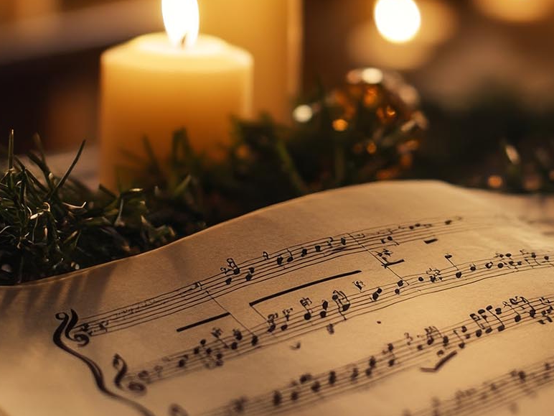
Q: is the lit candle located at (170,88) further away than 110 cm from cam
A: no
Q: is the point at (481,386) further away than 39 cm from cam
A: yes
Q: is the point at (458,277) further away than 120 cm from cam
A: no
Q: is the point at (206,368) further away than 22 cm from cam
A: yes
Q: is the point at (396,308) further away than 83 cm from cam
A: no
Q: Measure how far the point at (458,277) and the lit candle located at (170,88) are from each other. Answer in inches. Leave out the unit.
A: 6.6
